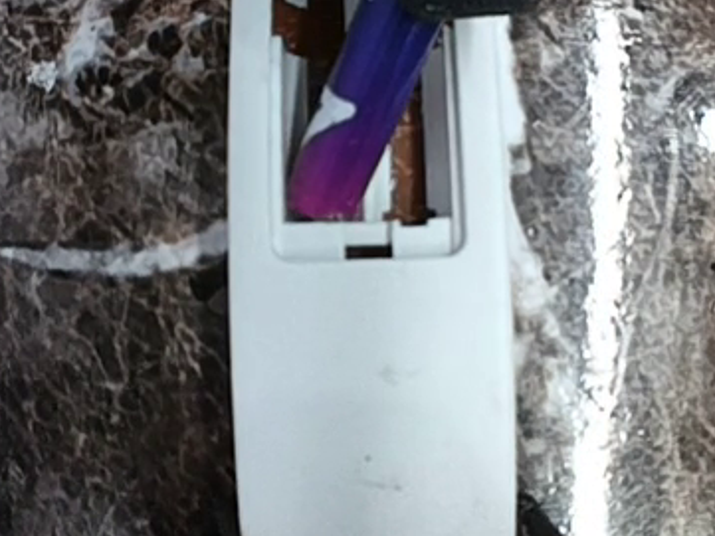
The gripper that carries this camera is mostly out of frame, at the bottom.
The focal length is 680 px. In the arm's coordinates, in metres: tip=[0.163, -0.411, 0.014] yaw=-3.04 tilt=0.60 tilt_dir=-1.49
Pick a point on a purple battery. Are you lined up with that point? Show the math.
Purple battery: pixel (389, 46)
Where the gripper would land if it went straight down: (382, 528)
Gap right in the image ≈ 0.001 m
Gap up in the image ≈ 0.064 m
Image right, in the arm's axes = (cos(yaw), sin(yaw)) = (cos(-3.04), sin(-3.04)) = (-0.995, -0.101)
Image up, in the arm's axes = (-sin(yaw), cos(yaw)) = (0.101, -0.995)
Move = gap right · image right + gap up · image up = 0.001 · (-0.995, -0.101) + 0.064 · (0.101, -0.995) = (0.005, -0.064) m
Target = tip + move = (0.163, -0.411) + (0.005, -0.064) = (0.168, -0.475) m
Length of the move = √(0.005² + (-0.064)²) = 0.064 m
Lined up (within 0.02 m)? 0.064 ≥ 0.02, so no
